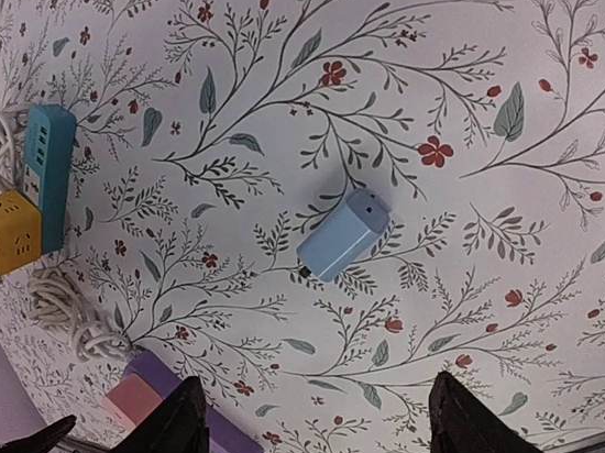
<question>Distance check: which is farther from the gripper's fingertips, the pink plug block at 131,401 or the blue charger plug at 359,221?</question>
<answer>the pink plug block</answer>
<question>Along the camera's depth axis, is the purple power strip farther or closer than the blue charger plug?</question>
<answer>farther</answer>
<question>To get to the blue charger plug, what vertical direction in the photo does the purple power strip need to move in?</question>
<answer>up</answer>
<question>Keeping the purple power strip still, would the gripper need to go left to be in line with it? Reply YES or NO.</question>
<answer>YES</answer>
